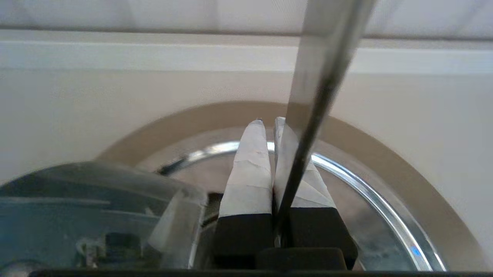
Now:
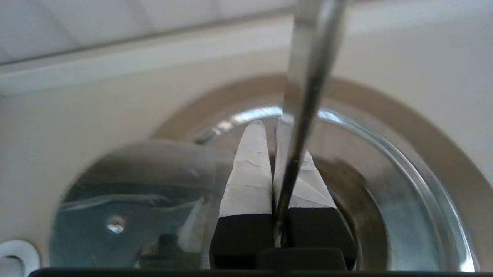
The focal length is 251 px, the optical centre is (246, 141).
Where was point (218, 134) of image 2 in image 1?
[190, 161]
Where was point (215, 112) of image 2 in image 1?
[189, 137]
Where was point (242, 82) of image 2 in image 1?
[228, 106]
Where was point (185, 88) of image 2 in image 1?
[158, 100]
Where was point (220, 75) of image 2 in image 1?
[203, 92]
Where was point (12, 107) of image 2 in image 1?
out of view
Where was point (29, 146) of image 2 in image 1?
out of view
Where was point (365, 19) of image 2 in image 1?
[372, 62]
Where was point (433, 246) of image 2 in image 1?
out of view
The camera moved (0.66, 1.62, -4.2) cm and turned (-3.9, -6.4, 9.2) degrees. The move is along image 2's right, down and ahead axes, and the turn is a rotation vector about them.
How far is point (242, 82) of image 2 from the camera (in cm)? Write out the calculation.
Same point in image 1: (228, 106)
Lens distortion: small
Without the rotation = (228, 106) rotated by (3.9, 6.4, -9.2) degrees = (249, 90)
Parallax in y = 90 − 82 = 8 px, too small to triangulate
Estimated depth ≈ 25.9 cm
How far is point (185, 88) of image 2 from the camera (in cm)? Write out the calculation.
Same point in image 1: (158, 100)
Lens distortion: small
Without the rotation = (158, 100) rotated by (3.9, 6.4, -9.2) degrees = (181, 96)
Parallax in y = 96 − 88 = 8 px, too small to triangulate
Estimated depth ≈ 27.3 cm
